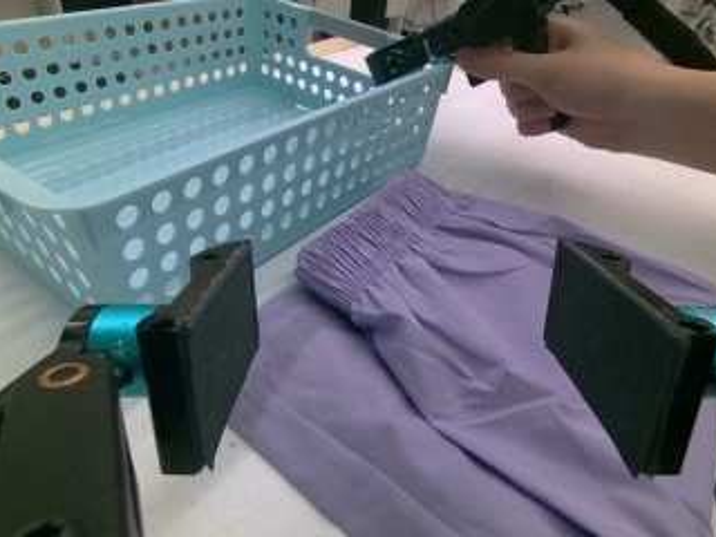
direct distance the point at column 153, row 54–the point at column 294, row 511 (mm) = 344
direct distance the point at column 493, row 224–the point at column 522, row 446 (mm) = 151
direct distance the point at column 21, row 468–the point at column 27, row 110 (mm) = 343
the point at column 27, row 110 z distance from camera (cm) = 31.5
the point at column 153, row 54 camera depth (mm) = 369
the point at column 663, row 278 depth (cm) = 29.5
